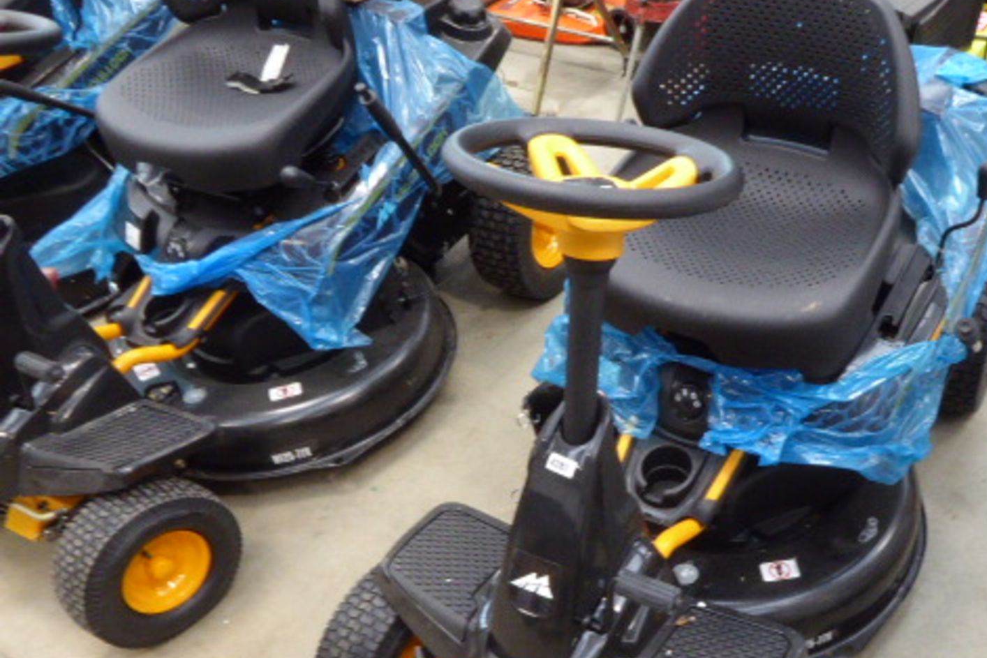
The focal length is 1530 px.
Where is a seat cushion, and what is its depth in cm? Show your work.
Pixel: (767, 259)
Opposite edges: (617, 326), (895, 200)
Apparent span = √((895 − 617)² + (326 − 200)²) = 305 px
True span ≈ 45.0 cm
Distance = focal length × true span / apparent span = 1530 × 45.0 / 305 = 225.7 cm
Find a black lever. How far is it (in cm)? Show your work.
Pixel: (396, 134)
Opposite edges: (358, 83), (440, 193)
Apparent span = √((440 − 358)² + (193 − 83)²) = 137 px
True span ≈ 23.8 cm
Distance = focal length × true span / apparent span = 1530 × 23.8 / 137 = 265.8 cm
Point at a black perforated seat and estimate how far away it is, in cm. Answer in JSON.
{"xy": [795, 164], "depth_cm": 239.7}
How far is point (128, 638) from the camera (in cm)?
235.8
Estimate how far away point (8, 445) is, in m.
2.297
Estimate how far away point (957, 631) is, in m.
2.483
